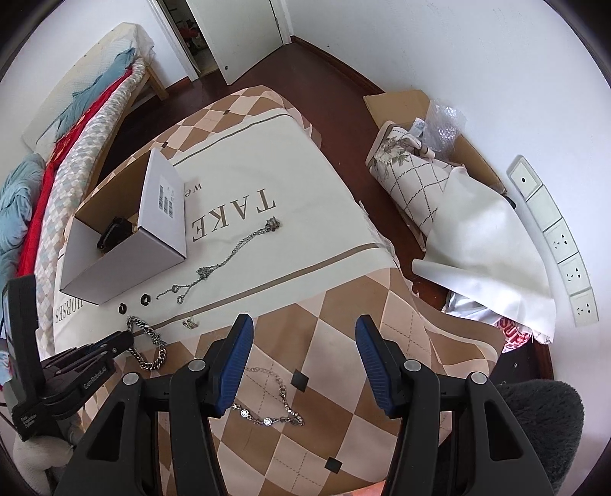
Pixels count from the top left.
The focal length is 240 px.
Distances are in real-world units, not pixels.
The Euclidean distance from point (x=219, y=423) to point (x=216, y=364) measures 144 mm.
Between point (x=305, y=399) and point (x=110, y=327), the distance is 256 mm.
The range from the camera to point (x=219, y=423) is 162 mm.
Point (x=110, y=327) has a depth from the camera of 217 mm.
